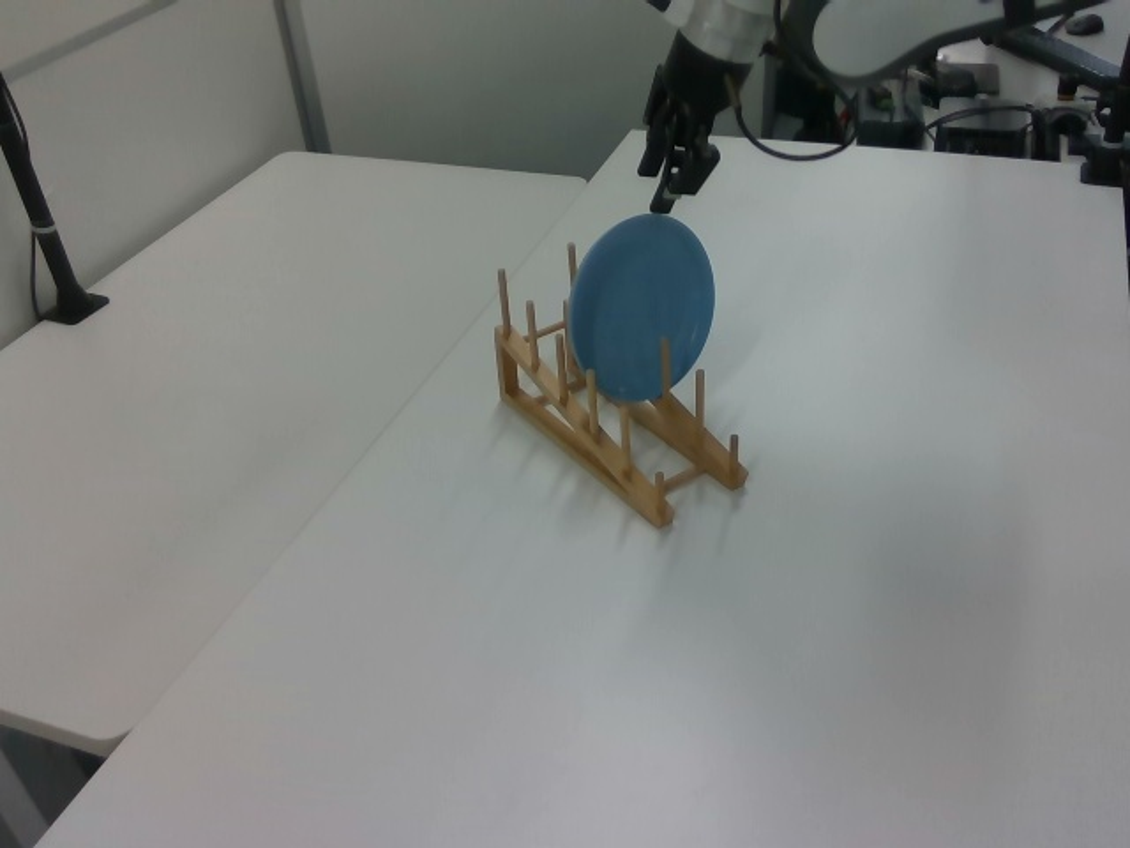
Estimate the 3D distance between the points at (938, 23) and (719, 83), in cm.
21.5
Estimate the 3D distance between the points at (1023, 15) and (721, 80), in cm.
26.0
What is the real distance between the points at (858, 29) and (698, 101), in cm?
20.1
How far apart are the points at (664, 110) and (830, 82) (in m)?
0.21
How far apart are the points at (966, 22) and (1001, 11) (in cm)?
2.5
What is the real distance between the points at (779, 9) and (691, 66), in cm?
8.9
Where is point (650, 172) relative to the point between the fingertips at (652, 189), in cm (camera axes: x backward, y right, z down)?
-1.6, -0.1, -2.2
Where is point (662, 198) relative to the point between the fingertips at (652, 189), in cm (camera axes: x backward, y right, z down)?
3.9, 0.7, 1.7
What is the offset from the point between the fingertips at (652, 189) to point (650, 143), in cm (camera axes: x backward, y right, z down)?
1.4, -0.3, -4.3
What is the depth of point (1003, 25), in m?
0.79
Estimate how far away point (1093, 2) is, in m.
0.78
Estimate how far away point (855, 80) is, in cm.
83.4
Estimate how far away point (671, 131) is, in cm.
101.5
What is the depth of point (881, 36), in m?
0.80
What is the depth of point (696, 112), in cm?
98.1
